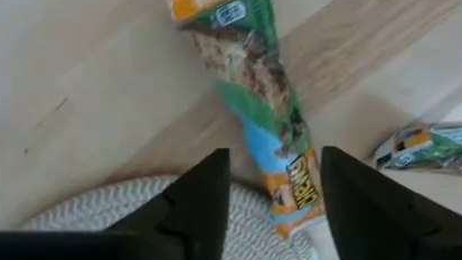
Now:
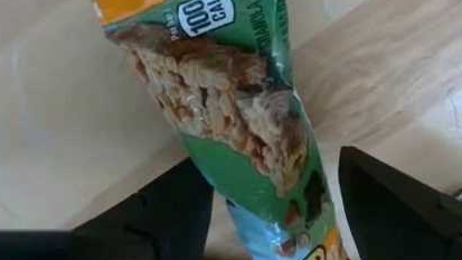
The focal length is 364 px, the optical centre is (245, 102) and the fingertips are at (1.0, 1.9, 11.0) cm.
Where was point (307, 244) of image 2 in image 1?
[294, 152]
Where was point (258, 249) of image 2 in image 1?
[264, 157]
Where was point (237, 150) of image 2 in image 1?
[249, 89]
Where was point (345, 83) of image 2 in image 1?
[317, 55]
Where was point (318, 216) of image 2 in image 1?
[300, 135]
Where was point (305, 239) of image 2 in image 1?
[293, 148]
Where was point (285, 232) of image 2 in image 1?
[281, 141]
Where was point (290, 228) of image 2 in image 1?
[283, 139]
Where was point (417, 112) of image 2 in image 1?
[362, 76]
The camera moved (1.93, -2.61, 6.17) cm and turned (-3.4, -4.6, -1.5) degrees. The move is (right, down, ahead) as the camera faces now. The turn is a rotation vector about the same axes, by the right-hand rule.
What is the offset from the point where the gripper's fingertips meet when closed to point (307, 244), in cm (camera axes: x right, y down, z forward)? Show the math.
Match in image 1: (294, 152)
Lens distortion: small
Without the rotation = (294, 152) rotated by (3.4, 4.6, 1.5) degrees = (323, 132)
Shift in y = 132 - 244 = -112 px
Pixels from centre = 132 - 102 = 30 px
Depth = (focal length · move down - pixels from centre · move ahead) / shift = (364 · (-2.61) - 30 · 6.17) / (-112) = (-950.04 - 185.1) / (-112) = -1135.14 / (-112) = 10.1 cm
Right of the camera = (x - centre x) · depth / focal length = (307 - 245) · 10.1 / 364 = 1.7 cm
Down from the camera = (y - centre y) · depth / focal length = (244 - 102) · 10.1 / 364 = 3.9 cm
From the fingertips = (right, down, depth) - fingertips = (1.7, 3.9, 10.1) - (1.0, 1.9, 11.0) = (0.7, 2.0, -0.9) cm
If I closed now, would that point be between the fingertips? maybe
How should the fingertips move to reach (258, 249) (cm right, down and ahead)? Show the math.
Match in image 1: (264, 157)
Lens distortion: small
Without the rotation = (264, 157) rotated by (3.4, 4.6, 1.5) degrees = (292, 136)
Shift in y = 136 - 249 = -113 px
Pixels from centre = 136 - 102 = 34 px
Depth = (focal length · move down - pixels from centre · move ahead) / shift = (364 · (-2.61) - 34 · 6.17) / (-113) = (-950.04 - 209.78) / (-113) = -1159.82 / (-113) = 10.3 cm
Right of the camera = (x - centre x) · depth / focal length = (258 - 245) · 10.3 / 364 = 0.4 cm
Down from the camera = (y - centre y) · depth / focal length = (249 - 102) · 10.3 / 364 = 4.2 cm
From the fingertips = (right, down, depth) - fingertips = (0.4, 4.2, 10.3) - (1.0, 1.9, 11.0) = (-0.6, 2.3, -0.7) cm
If I closed now, would that point be between the fingertips? no
